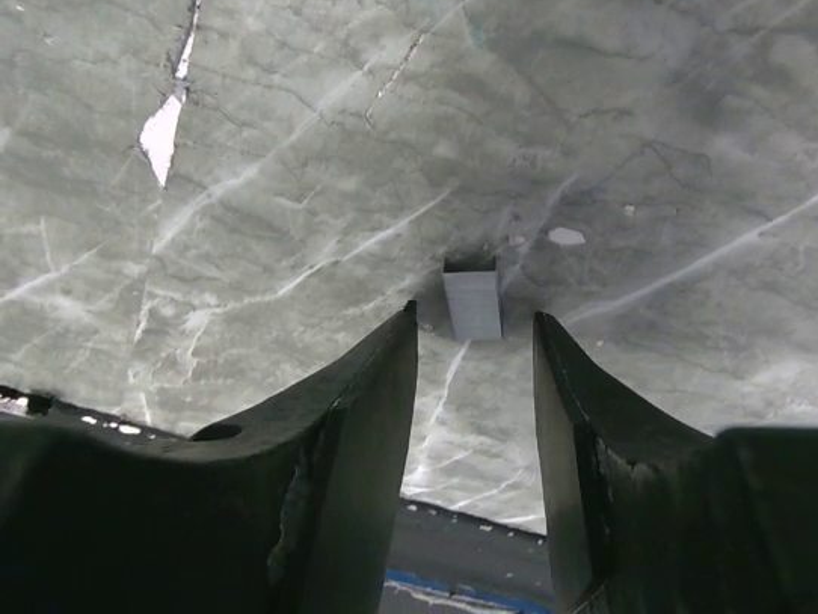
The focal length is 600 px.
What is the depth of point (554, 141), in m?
0.119
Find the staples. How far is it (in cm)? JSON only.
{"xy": [471, 303], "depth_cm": 14.7}
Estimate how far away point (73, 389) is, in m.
0.180
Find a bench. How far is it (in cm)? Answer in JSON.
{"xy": [710, 177], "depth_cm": 12.3}
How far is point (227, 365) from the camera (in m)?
0.170
